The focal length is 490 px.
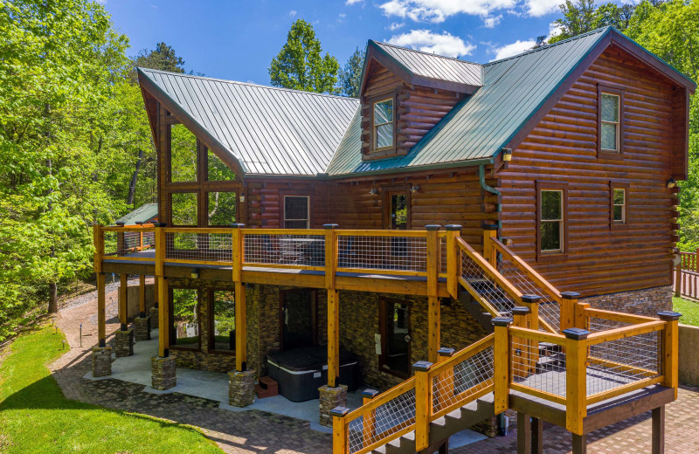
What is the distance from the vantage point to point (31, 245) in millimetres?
14422

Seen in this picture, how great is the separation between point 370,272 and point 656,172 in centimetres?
888

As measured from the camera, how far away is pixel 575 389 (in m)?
5.70

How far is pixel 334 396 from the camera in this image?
1117 centimetres

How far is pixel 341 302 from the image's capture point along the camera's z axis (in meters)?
14.9

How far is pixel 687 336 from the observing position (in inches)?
504

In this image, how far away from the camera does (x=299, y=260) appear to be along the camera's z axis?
529 inches

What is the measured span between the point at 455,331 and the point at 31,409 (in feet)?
35.5

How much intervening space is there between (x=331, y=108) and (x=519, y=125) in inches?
399

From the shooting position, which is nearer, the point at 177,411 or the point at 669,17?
the point at 177,411

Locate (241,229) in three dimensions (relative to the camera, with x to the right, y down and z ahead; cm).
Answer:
(-276, 6, 1262)

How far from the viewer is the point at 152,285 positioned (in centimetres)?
2294

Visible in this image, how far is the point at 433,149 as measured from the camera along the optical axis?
493 inches

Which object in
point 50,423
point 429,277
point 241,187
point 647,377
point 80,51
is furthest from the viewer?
point 80,51

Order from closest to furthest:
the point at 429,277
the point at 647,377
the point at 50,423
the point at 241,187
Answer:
the point at 647,377 < the point at 429,277 < the point at 50,423 < the point at 241,187

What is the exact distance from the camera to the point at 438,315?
9.64 m

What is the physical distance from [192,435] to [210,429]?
19.8 inches

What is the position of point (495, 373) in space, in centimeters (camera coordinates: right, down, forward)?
(198, 198, 669)

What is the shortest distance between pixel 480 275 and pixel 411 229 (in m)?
3.06

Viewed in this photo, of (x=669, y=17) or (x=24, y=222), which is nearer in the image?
(x=24, y=222)

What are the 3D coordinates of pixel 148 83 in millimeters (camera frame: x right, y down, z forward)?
(-6475, -4641, 15938)

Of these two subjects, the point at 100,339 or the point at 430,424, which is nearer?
the point at 430,424

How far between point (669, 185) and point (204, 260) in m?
13.0
